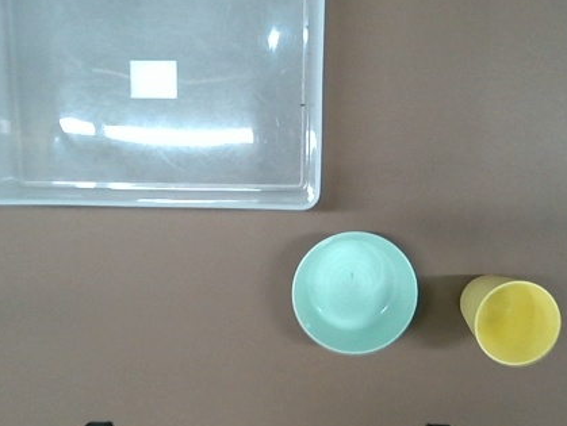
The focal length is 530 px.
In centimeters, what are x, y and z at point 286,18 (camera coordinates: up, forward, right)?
(18.7, 52.1, 0.3)

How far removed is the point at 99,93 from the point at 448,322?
42.4cm

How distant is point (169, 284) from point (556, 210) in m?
0.404

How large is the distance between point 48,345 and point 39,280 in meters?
0.071

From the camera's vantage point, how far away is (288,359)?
548mm

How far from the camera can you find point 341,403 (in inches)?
21.63

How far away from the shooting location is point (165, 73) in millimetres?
531

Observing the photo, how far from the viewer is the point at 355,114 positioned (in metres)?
0.524

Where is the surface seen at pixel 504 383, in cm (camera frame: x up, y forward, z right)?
(-18.2, 53.8, 23.6)

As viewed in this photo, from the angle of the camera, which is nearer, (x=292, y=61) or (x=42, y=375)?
(x=292, y=61)

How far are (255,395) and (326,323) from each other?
0.113 metres

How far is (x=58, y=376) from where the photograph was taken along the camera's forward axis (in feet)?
1.846

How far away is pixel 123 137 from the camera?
0.539m

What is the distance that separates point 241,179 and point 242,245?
0.067 m

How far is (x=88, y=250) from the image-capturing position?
21.62 inches

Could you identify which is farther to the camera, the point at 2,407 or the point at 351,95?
the point at 2,407

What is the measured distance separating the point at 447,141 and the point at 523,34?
122mm

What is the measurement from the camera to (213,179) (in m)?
0.538

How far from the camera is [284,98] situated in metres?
0.527

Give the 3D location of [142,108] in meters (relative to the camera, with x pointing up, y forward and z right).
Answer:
(0.102, 0.536, -0.139)

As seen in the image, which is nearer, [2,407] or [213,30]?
[213,30]
